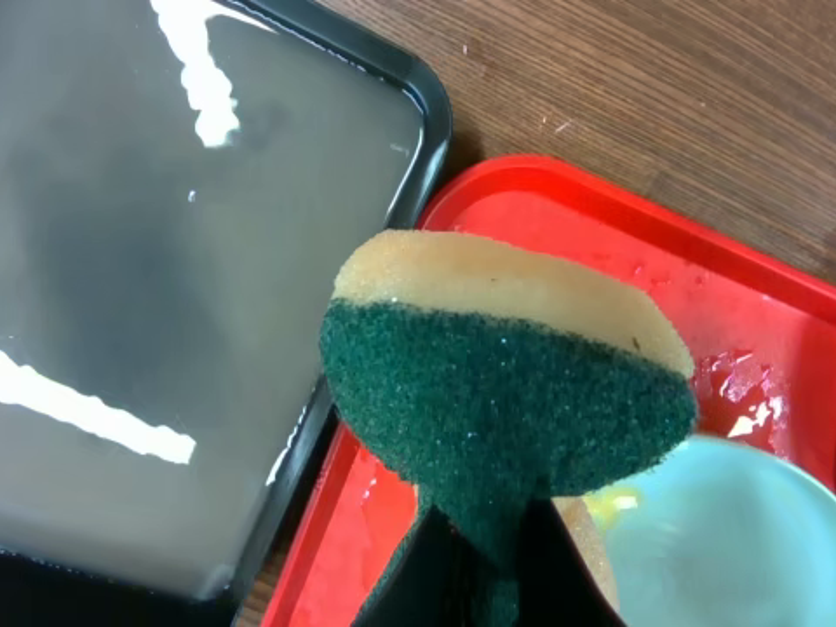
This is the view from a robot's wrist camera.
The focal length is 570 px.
Quick one: is the green-and-tan sponge @ (507, 363) under 8 cm wide? (Y/N)
Answer:
Y.
